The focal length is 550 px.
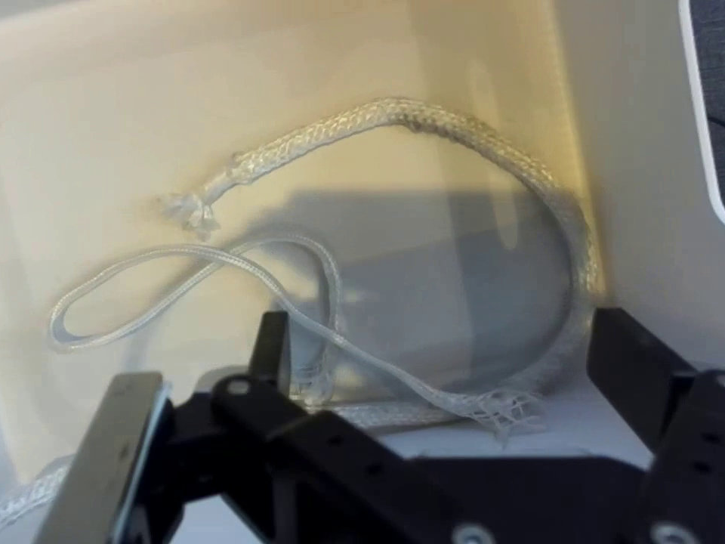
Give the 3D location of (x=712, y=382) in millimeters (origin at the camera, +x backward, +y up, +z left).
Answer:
(-112, -22, -69)

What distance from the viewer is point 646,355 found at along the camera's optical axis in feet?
0.433

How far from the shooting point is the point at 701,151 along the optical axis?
224mm

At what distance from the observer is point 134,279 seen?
1.008 ft

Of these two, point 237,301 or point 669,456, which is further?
point 237,301

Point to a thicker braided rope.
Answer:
[502,147]

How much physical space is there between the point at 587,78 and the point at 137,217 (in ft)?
0.824

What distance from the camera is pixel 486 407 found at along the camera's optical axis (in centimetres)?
31.7

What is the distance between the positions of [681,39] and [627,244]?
104 mm

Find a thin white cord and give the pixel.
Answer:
[306, 321]

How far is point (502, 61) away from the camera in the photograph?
30.6 cm

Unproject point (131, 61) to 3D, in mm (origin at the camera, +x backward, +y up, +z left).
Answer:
(-298, 115, 126)

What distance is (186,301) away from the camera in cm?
30.9

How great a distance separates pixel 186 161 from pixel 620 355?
0.242 meters

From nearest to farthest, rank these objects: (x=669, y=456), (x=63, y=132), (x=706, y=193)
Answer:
(x=669, y=456) → (x=706, y=193) → (x=63, y=132)

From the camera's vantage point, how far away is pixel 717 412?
10.0cm

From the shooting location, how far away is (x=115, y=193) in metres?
0.303

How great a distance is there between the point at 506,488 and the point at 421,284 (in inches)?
9.07

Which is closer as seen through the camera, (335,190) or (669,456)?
(669,456)
